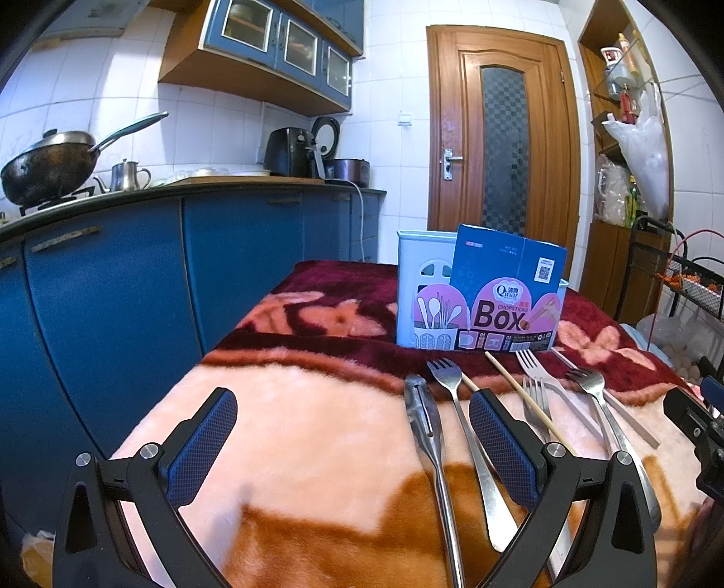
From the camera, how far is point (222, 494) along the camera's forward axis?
114 mm

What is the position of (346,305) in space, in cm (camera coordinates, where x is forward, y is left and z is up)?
(36.0, 1.2, 0.5)

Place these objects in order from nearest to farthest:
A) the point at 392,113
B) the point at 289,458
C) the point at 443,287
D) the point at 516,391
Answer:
the point at 289,458
the point at 516,391
the point at 443,287
the point at 392,113

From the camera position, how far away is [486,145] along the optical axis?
1176 mm

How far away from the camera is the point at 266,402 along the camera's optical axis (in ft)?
0.62

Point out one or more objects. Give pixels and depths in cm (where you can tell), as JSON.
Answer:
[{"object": "blanket-covered table", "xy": [293, 420], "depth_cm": 17.5}, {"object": "wok", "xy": [45, 167]}, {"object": "pale blue utensil holder", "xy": [423, 281], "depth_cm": 25.0}, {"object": "steel fork", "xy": [456, 398], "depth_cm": 18.9}, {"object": "metal peeler", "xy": [425, 425], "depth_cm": 16.4}]

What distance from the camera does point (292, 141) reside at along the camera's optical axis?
104.2 centimetres

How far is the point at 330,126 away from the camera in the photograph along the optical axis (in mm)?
1374

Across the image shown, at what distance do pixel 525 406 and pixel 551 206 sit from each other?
1466mm

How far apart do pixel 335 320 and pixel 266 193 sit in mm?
586

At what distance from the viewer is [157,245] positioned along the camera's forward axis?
0.47 meters

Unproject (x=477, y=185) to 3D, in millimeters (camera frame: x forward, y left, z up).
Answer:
(1278, -643, 659)

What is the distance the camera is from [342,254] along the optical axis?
125.1cm

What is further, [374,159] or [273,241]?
[374,159]

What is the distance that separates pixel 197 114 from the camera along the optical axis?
2.748 ft

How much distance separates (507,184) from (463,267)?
1.36 meters

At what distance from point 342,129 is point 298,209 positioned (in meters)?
0.97

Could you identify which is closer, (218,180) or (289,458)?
(289,458)
